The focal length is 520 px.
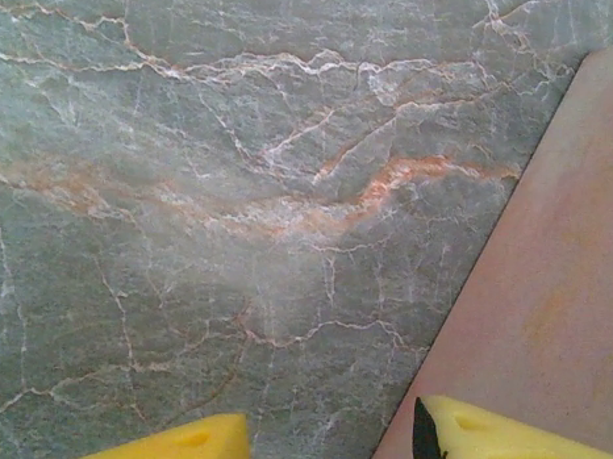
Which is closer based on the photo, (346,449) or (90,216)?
(90,216)

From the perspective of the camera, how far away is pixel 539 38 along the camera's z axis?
16.2 cm

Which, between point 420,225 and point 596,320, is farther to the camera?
point 420,225

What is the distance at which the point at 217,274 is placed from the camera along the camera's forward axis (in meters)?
0.121

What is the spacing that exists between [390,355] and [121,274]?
0.074 meters

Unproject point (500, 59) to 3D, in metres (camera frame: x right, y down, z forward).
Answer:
(0.059, -0.052, 0.156)

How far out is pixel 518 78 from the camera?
159 mm

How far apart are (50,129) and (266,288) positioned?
0.058 meters

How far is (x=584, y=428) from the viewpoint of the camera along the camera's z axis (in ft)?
0.327

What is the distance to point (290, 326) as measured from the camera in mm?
129

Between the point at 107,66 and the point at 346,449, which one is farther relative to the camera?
the point at 346,449

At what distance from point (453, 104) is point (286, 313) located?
0.077 meters

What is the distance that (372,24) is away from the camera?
0.448ft

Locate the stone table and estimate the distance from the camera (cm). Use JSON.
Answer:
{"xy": [174, 180], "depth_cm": 11.6}

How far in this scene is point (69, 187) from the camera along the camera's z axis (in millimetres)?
108

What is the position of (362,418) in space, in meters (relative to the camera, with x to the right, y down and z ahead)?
(0.015, 0.051, 0.139)

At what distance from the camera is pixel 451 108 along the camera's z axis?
0.148 meters

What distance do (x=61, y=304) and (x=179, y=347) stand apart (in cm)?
2.7
